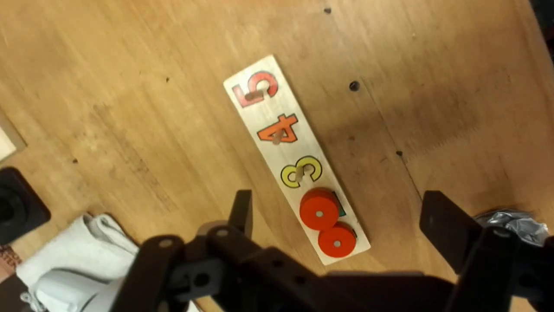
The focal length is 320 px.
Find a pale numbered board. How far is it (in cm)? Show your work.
Pixel: (270, 113)
Endpoints: (274, 176), (321, 150)
Size in pixels = √((321 - 274)² + (176 - 150)²) = 54 px
Actual size ≈ 5.3 cm
Distance from the camera = focal length · actual size / size in pixels = 320 · 5.3 / 54 = 31.4 cm
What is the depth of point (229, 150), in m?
0.321
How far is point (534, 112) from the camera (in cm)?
27.9
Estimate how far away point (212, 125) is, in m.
0.316
